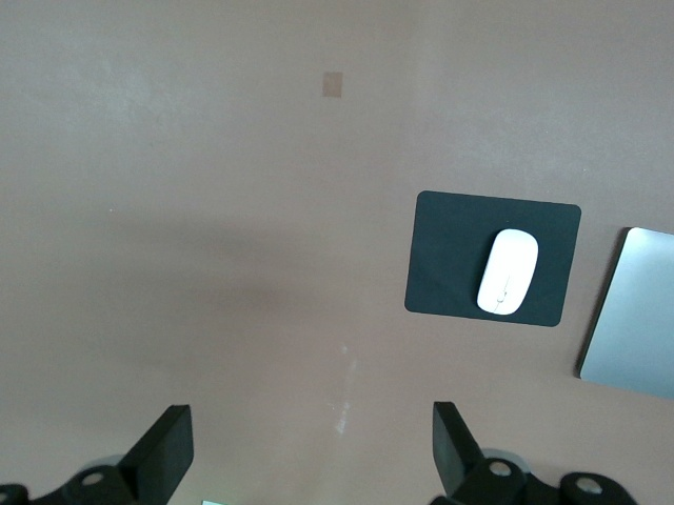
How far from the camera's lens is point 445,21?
48.4 centimetres

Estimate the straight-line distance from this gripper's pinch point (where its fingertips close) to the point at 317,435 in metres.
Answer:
0.480

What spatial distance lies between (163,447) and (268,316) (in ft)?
1.471

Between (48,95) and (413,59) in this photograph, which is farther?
(48,95)

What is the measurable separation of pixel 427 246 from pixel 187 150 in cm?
34.0

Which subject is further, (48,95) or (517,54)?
(48,95)

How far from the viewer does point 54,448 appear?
64.3 cm

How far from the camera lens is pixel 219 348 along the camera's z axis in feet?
1.925

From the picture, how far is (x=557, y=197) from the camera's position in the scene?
0.511 meters

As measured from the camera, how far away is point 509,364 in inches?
21.88

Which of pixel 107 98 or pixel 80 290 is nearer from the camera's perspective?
pixel 107 98

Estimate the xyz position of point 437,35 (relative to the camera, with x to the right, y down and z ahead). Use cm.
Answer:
(11.7, -26.7, 48.8)

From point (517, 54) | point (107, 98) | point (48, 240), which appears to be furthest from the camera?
point (48, 240)

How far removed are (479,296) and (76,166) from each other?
1.872ft

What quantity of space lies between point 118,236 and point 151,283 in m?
0.079

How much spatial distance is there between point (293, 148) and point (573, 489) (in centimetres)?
48.8

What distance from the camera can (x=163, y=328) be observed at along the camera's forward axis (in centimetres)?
58.8

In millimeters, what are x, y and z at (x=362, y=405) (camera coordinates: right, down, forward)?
(32, 213, 585)

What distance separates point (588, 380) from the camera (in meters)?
0.542

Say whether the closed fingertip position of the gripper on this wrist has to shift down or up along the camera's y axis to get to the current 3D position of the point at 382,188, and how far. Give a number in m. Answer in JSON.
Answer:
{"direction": "up", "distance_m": 0.150}

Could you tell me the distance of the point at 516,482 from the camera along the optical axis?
99 mm

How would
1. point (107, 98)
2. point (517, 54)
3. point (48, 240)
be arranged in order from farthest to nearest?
1. point (48, 240)
2. point (107, 98)
3. point (517, 54)

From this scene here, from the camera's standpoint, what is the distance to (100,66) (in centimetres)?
52.7

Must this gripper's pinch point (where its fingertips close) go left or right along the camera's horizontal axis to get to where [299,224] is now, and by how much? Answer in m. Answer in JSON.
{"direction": "left", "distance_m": 0.044}

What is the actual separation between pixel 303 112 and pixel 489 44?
9.35 inches

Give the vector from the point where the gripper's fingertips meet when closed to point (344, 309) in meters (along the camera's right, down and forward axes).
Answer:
(0.017, 0.010, 0.397)

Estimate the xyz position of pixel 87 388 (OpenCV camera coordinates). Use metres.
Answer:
(-0.385, 0.201, 0.617)
